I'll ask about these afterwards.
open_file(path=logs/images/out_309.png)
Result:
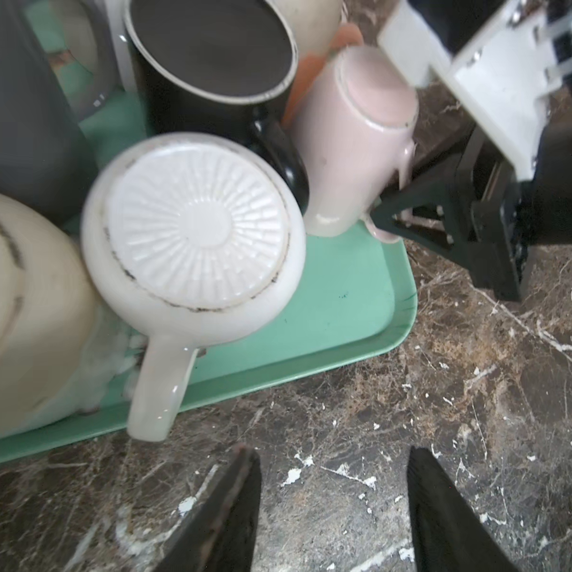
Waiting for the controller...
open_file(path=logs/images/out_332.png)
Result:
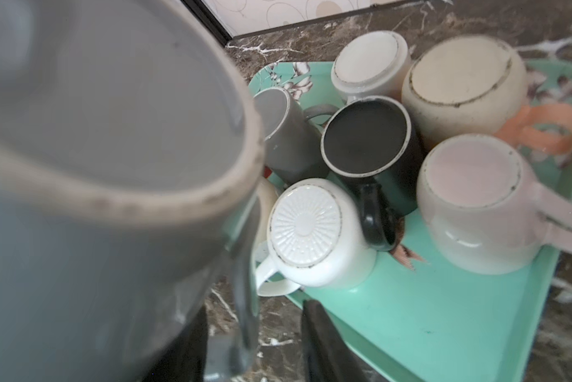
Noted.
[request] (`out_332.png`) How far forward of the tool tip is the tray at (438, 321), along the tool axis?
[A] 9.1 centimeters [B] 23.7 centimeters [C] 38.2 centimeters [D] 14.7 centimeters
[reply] A
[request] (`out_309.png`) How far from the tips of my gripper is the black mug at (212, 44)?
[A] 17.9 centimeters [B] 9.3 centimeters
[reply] A
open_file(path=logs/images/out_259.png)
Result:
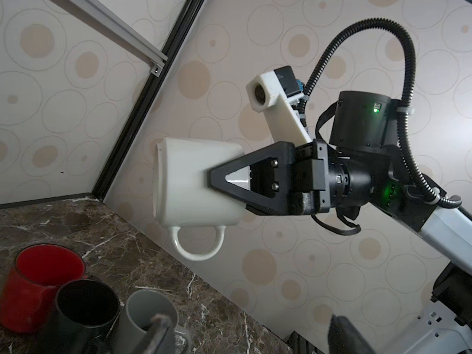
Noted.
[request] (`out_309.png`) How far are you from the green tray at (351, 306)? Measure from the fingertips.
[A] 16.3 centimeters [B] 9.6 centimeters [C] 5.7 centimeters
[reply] A
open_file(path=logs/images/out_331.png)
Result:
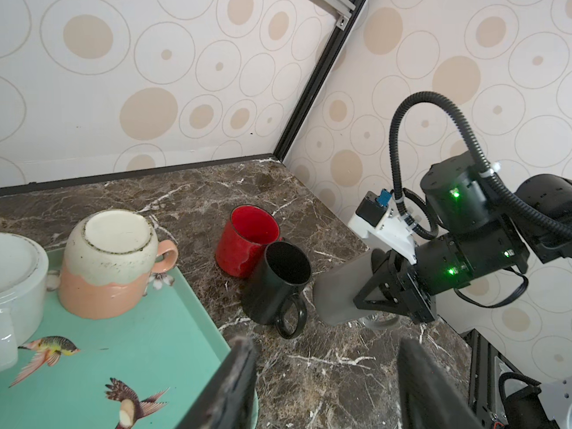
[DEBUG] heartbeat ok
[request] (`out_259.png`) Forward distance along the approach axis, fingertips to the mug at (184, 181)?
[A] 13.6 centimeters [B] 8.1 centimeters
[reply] A
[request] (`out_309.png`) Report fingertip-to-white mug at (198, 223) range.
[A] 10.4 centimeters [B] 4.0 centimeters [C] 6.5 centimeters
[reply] A
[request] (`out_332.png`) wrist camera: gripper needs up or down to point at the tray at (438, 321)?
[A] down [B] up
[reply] A
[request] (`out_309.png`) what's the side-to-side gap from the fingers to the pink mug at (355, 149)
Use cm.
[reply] 1.5 centimeters to the right
